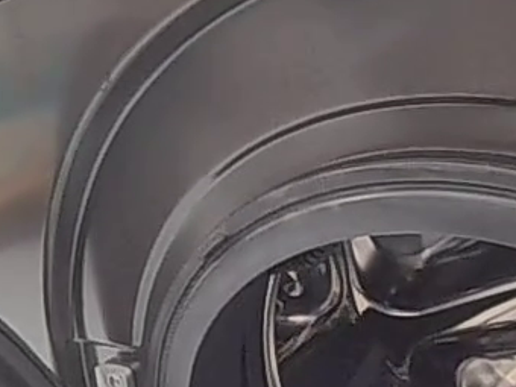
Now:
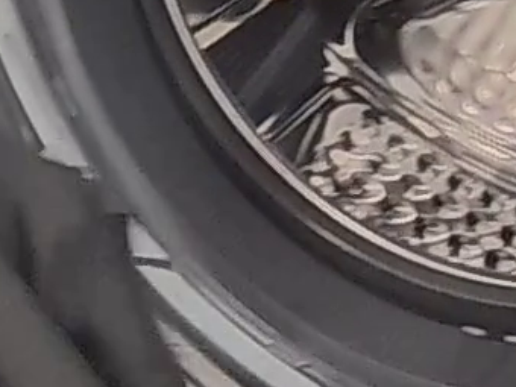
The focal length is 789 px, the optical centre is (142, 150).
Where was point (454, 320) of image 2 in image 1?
out of view
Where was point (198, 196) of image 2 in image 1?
out of view
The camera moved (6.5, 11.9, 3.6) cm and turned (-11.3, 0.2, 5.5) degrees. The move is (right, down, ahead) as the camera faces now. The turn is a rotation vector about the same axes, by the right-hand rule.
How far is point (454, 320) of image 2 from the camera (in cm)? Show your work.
Same point in image 1: out of view, so can't triangulate
Estimated depth ≈ 35.1 cm
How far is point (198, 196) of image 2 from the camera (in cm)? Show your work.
Same point in image 1: out of view, so can't triangulate
Estimated depth ≈ 38.3 cm
